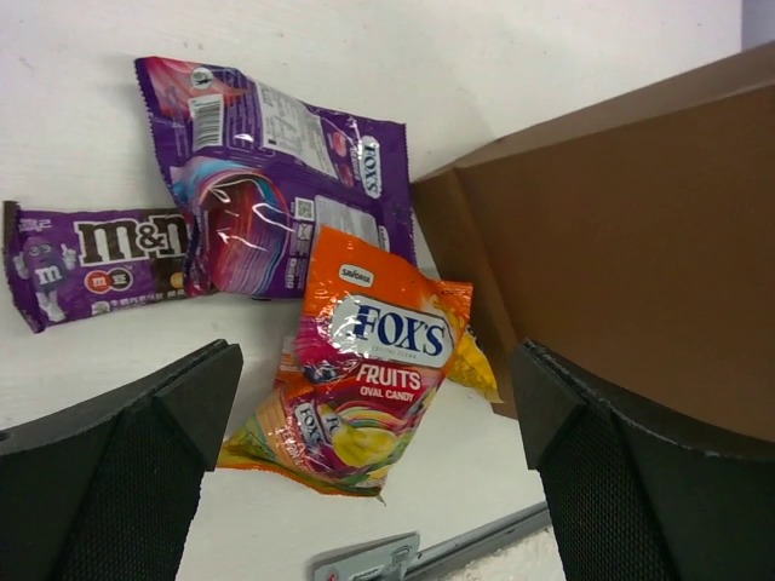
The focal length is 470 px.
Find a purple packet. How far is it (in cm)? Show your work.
Location: (264, 168)
Opposite edges: (269, 87), (286, 297)
Apparent span = √((286 - 269)² + (297 - 87)²) = 211 px
True span ≈ 11.9 cm
Depth = focal length × true span / apparent span = 470 × 11.9 / 211 = 26.5 cm
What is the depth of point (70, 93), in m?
0.24
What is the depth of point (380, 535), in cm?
34.7
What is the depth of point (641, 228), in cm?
22.0
